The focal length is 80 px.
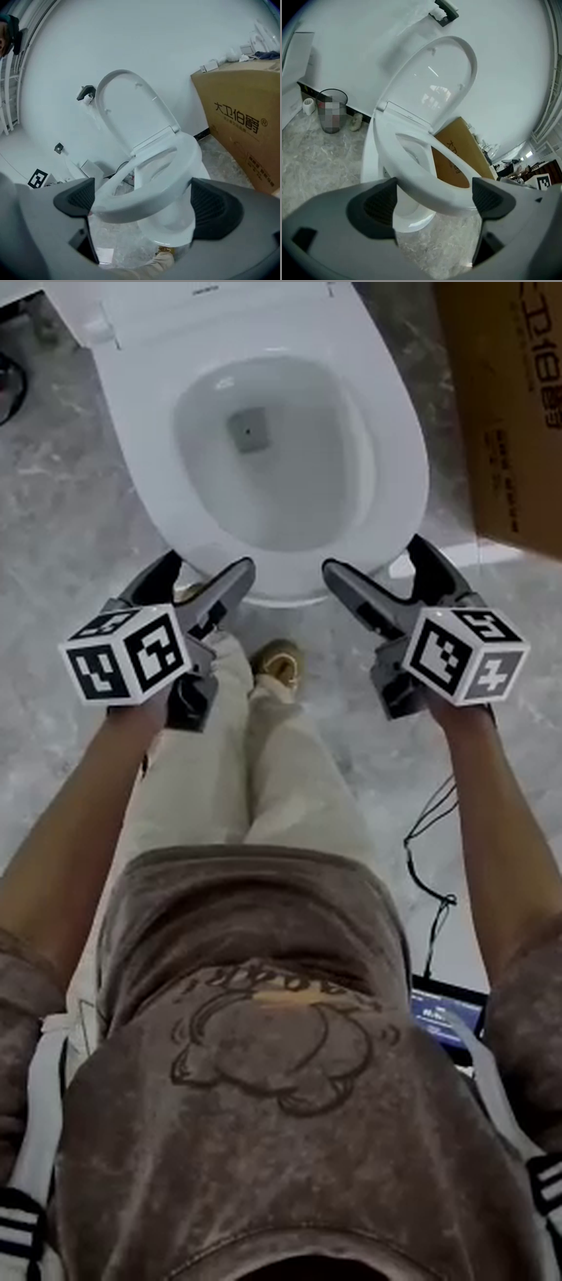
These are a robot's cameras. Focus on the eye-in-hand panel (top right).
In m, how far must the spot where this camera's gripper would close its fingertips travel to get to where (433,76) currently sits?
0.443

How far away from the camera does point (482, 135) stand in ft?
3.879

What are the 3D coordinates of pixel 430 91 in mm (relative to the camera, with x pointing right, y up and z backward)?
(42, 262, -406)

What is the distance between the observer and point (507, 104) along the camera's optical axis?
68.9 cm

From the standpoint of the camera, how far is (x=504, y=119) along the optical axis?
91.9 centimetres

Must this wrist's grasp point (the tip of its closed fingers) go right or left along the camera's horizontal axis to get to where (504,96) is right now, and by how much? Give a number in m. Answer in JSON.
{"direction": "right", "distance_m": 0.918}

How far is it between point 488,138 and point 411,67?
1.669 metres

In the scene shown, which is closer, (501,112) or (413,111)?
(413,111)

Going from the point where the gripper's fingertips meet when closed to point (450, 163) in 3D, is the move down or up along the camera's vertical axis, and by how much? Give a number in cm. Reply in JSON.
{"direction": "down", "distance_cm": 17.1}

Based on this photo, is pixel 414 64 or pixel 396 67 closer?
pixel 414 64

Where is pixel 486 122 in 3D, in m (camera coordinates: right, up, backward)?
(0.920, 0.253, -0.950)

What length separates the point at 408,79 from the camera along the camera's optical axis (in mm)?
336

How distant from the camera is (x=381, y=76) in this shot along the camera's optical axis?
19.56 inches

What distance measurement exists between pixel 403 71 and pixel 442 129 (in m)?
0.774

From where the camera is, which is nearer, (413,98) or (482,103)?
(413,98)

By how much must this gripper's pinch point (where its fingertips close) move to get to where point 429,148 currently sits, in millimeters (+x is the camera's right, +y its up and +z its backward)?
(19, 4, -366)

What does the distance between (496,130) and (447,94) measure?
136.8 cm

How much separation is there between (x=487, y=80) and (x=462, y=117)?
1.539 ft

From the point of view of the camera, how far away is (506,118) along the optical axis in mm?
889

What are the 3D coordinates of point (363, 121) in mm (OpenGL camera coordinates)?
(-606, 185, -778)

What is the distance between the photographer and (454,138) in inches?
30.79

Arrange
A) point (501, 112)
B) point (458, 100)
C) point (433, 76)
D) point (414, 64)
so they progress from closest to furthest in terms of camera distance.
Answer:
point (414, 64) < point (433, 76) < point (458, 100) < point (501, 112)

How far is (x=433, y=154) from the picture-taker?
942mm

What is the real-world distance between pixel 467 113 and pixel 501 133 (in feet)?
3.842

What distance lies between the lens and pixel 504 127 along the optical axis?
1.073 m

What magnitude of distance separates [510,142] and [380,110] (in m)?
3.163

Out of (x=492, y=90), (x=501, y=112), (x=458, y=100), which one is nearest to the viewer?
(x=458, y=100)
